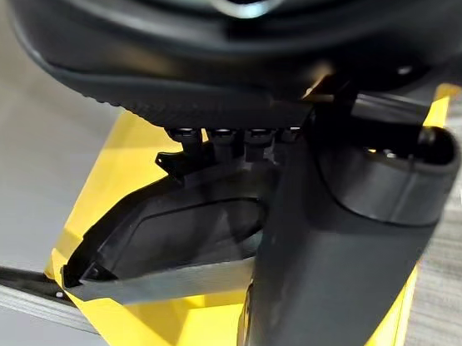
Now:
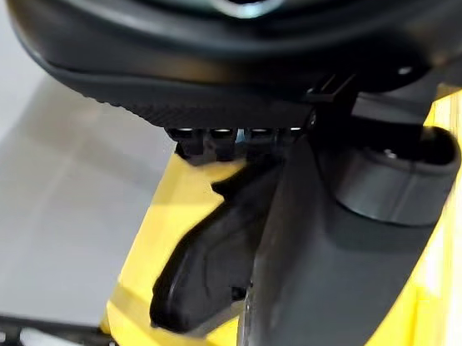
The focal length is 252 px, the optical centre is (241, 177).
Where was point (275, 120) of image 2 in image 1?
on the gripper
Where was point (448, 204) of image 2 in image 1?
hidden
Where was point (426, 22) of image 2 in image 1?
on the gripper
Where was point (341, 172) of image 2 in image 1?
on the gripper
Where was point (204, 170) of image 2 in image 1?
hidden
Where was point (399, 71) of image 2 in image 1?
on the gripper
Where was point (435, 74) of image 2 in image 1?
on the gripper
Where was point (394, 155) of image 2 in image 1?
on the gripper
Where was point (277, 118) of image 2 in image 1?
on the gripper
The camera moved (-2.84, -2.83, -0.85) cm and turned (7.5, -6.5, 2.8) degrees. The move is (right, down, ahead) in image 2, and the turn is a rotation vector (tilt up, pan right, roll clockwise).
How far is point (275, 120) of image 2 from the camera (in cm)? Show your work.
Match in image 1: it moves with the camera, so can't triangulate
Depth: about 7.5 cm
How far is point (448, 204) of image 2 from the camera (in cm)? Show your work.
Match in image 1: hidden, so can't triangulate
Depth: about 16.9 cm
